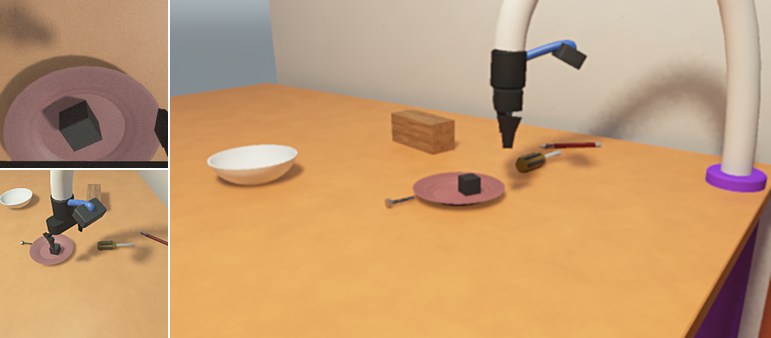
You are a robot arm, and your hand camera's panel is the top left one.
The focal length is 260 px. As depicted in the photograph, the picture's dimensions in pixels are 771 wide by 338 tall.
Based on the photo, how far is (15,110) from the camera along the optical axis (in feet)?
0.705

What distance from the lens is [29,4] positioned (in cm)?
18.9

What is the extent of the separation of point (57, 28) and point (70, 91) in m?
0.052

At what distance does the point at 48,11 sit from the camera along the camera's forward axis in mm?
193

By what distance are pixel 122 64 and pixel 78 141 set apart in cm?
7.4

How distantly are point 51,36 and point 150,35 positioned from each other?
0.077 meters

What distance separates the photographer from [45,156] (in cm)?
25.0

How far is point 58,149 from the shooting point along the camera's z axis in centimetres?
25.2

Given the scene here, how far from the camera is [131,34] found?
0.679ft

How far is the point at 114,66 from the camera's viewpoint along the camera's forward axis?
21.9cm

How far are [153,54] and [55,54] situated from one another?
0.262ft

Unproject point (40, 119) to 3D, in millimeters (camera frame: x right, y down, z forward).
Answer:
(-39, 32, 233)

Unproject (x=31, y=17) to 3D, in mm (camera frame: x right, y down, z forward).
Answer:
(-39, -50, 194)

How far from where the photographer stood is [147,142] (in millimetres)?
244

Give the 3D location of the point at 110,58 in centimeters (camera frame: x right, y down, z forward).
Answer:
(2.2, -2.1, 21.5)

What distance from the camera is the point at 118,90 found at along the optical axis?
0.217m
